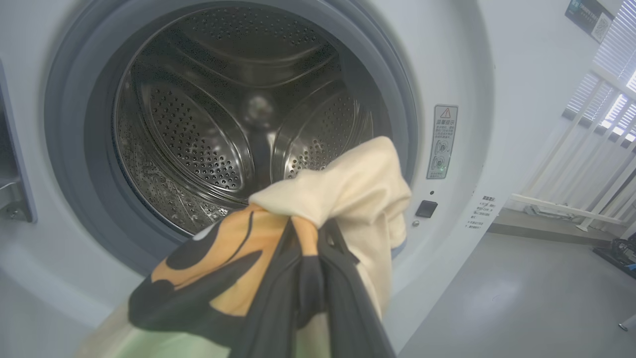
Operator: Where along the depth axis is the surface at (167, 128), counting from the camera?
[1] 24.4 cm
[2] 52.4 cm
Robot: [2]
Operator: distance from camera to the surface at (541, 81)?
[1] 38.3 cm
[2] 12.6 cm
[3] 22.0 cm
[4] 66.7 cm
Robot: [3]
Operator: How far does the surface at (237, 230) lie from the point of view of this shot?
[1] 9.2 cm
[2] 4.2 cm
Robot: [1]
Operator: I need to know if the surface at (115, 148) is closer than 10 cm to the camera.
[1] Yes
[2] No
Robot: [2]
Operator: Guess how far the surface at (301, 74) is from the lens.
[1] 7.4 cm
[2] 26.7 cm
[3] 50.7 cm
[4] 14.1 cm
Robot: [3]
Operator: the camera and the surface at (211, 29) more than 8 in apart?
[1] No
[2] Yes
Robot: [2]
